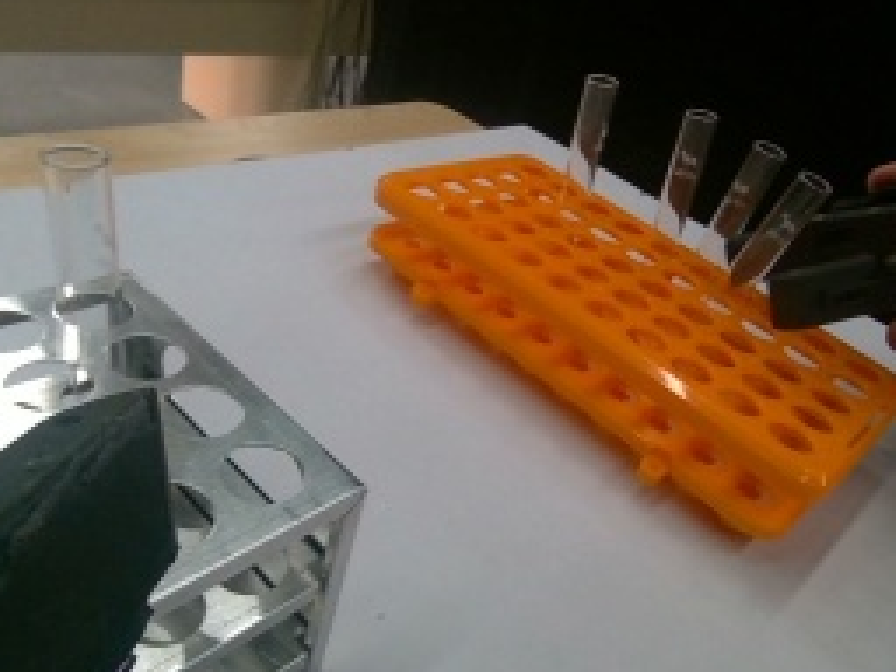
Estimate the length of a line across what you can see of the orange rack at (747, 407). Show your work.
Actual size ≈ 23.9 cm
Edges: (378, 185), (846, 474)
Apparent size = √((846 − 378)² + (474 − 185)²) = 550 px
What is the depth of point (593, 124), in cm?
35.9
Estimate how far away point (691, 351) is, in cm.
31.4
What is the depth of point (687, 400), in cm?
28.8
